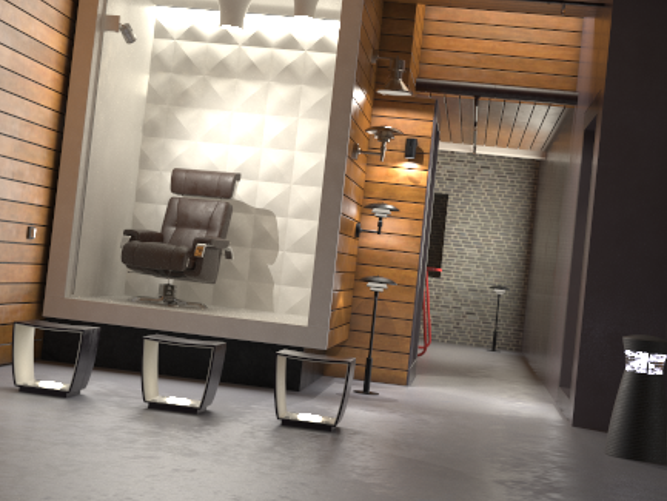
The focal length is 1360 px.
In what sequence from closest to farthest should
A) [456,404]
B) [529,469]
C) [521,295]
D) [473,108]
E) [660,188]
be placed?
[529,469]
[660,188]
[456,404]
[473,108]
[521,295]

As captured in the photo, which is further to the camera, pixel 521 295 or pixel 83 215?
pixel 521 295

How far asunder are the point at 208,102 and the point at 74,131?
1838mm

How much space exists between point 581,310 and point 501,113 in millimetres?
4153

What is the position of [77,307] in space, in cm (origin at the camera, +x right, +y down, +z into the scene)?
(-179, 40, 949)

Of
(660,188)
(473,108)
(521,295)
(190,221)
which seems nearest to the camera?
(660,188)

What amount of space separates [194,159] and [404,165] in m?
1.71

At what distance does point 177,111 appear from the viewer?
11157mm

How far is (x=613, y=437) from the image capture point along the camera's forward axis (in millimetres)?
7860

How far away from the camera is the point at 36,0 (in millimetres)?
8744

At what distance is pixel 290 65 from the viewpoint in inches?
435

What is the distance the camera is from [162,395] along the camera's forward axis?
328 inches

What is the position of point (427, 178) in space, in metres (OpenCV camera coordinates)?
(0.75, -0.59, 11.01)

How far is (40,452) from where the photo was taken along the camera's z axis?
5.67 meters

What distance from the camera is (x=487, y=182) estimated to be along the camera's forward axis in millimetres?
18751

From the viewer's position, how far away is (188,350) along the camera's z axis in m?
9.60

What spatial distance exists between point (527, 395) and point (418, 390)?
1.21 meters

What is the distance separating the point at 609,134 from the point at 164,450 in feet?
14.6

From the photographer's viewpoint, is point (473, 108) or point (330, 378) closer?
point (330, 378)

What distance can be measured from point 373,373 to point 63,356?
103 inches

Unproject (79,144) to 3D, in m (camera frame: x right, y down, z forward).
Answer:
(-1.79, -0.75, 9.52)

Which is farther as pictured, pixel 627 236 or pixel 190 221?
pixel 190 221

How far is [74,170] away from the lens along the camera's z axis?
9.51 m
